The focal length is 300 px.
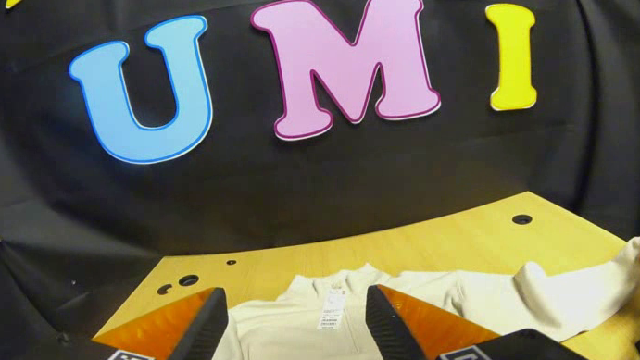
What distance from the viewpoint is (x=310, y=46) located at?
511 mm

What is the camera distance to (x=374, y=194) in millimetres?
669

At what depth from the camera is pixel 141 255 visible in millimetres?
691

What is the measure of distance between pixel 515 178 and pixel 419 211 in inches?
12.35

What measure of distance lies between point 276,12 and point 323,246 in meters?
0.59

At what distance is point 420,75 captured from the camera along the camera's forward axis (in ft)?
1.83

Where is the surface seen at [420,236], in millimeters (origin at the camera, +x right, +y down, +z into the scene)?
(238, 153, 665)

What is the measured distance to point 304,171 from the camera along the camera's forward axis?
62.3 cm

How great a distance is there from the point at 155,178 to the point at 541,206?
0.97 m

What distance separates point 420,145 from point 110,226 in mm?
791

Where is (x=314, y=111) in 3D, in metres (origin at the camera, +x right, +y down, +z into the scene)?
(-0.009, -0.151, 0.562)

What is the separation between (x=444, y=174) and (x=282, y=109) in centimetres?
41.1

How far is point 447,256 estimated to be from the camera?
0.56 m

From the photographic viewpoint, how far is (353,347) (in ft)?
1.20

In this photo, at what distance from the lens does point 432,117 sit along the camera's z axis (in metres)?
0.60

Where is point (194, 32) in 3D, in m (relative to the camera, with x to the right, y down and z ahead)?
(-0.238, -0.321, 0.468)

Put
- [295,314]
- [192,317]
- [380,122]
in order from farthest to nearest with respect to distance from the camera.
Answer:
[380,122] → [295,314] → [192,317]

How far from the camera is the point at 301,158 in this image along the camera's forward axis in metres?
0.61

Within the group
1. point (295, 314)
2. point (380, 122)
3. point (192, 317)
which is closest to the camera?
point (192, 317)

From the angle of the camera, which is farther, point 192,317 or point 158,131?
point 158,131

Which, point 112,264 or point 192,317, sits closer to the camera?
point 192,317

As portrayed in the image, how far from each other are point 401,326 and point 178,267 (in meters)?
0.71
